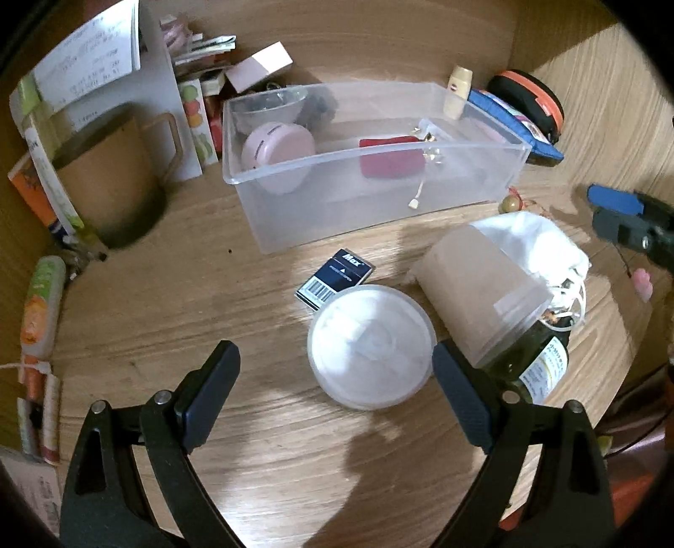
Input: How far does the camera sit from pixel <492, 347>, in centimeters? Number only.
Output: 10.8
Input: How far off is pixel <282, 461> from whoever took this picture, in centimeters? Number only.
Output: 11.2
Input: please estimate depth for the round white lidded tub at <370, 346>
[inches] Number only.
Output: 4.8
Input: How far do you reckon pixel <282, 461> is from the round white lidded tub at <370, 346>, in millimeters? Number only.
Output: 82
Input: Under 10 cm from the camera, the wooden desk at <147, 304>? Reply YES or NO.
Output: NO
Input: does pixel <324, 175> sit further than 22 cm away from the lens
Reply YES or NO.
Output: NO
